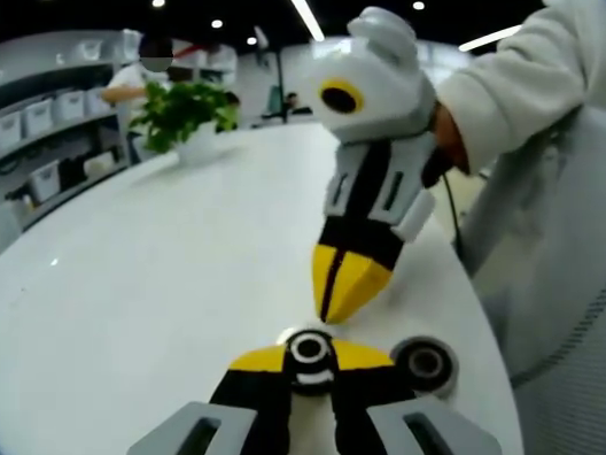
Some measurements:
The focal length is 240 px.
The z-distance from the camera to the wheel located at 310,349 is 114 millimetres.
Depth-wise, of pixel 196,74 and the plant located at 186,116, the nearer is the plant located at 186,116.
The estimated depth of pixel 378,67 from the camera is 106 millimetres.
Pixel 194,314 is at a depth of 170 millimetres.
Given pixel 179,176 and pixel 263,91, the farther one from the lens is pixel 263,91.
Looking at pixel 94,274 and pixel 411,191, what sits nearer the lens is pixel 411,191.
